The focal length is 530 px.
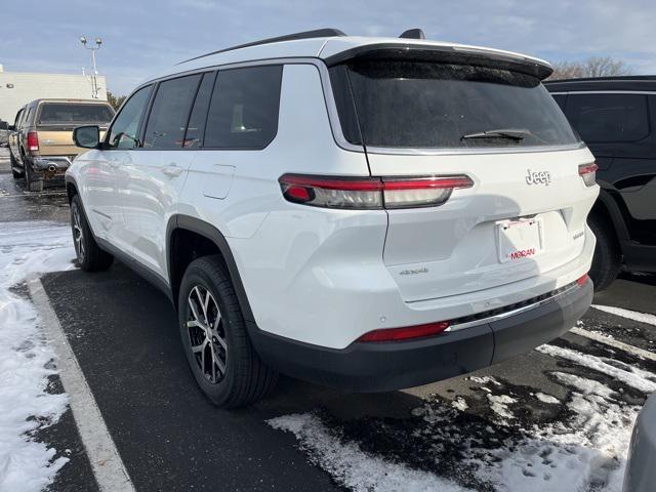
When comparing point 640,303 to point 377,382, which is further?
point 640,303

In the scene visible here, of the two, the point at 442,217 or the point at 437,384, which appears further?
the point at 437,384

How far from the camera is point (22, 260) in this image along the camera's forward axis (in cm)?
595

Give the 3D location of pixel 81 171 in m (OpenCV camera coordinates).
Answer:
(-2.37, -0.71, 5.05)

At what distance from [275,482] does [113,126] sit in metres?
3.44

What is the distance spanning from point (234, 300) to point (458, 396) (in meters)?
1.39

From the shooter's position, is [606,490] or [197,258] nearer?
[606,490]

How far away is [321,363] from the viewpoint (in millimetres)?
2139

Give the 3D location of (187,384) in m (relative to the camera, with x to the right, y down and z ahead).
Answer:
(-0.85, 0.84, 3.16)

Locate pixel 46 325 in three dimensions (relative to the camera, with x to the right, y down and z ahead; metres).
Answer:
(-2.15, 0.61, 4.02)

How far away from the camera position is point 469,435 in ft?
8.55

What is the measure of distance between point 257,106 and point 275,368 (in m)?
1.25

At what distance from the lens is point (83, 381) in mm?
3166

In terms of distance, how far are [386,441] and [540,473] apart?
698 millimetres

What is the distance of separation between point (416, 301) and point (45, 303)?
3.71m

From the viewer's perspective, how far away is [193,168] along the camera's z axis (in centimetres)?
284

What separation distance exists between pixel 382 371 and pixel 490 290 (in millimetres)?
596

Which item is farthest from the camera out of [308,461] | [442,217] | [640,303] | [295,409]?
[640,303]

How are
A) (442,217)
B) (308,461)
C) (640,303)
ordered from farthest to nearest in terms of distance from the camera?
1. (640,303)
2. (308,461)
3. (442,217)

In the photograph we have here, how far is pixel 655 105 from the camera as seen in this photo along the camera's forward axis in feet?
13.6

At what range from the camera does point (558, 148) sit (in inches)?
101

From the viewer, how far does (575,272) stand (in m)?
2.69

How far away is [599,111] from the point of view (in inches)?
176
